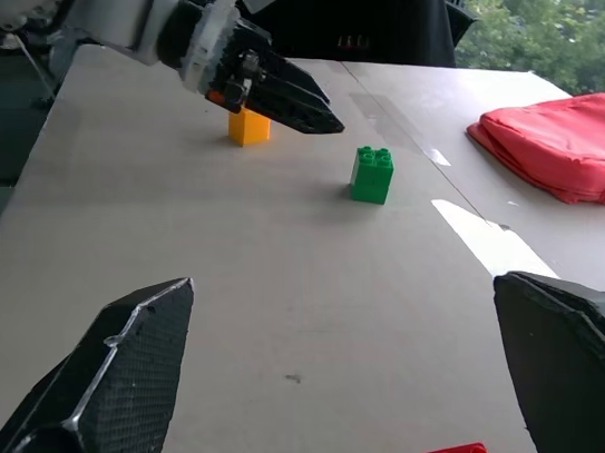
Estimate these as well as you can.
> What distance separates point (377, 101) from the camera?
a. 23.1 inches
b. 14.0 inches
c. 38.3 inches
a.
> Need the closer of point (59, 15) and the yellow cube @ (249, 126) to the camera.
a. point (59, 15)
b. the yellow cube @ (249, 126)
a.
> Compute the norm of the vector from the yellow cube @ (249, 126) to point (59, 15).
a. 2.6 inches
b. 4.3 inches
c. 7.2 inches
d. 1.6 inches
c.
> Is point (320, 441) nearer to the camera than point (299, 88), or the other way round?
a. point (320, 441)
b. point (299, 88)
a.
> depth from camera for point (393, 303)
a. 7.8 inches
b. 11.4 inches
b.
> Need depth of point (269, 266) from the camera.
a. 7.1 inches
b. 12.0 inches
b.
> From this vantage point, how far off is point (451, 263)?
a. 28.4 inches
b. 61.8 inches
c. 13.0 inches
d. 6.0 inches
c.
